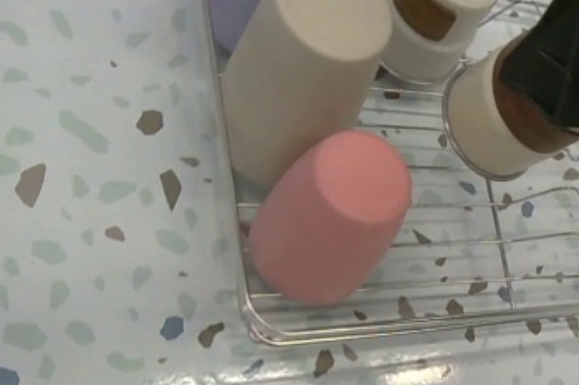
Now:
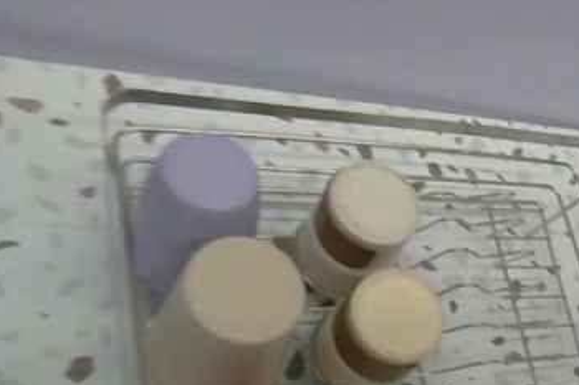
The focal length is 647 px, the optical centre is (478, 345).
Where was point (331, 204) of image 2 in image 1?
out of view
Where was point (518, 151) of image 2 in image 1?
out of view
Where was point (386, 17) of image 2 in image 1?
out of view
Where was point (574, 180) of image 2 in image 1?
out of view
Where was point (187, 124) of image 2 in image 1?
out of view
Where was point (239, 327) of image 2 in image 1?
[332, 41]
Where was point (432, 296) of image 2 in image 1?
hidden
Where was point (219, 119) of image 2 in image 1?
out of view
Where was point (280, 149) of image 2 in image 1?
out of view
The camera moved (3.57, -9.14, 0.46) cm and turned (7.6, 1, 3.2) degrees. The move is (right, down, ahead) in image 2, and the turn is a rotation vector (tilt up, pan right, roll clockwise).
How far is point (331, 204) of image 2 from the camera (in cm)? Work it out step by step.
Match in image 1: out of view, so can't triangulate
Estimated depth ≈ 42.0 cm
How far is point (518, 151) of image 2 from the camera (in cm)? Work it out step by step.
Match in image 1: out of view, so can't triangulate
Estimated depth ≈ 68.9 cm
